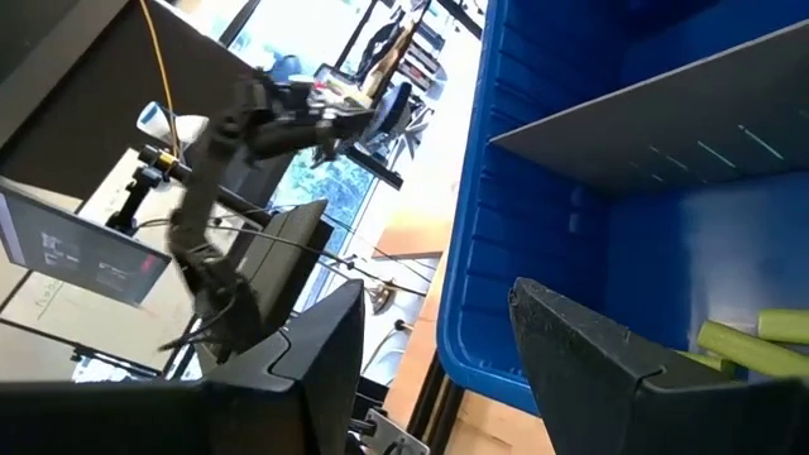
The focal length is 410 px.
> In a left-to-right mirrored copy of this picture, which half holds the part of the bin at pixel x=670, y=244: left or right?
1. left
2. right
1
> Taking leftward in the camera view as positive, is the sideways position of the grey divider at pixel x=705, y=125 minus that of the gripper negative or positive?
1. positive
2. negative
2
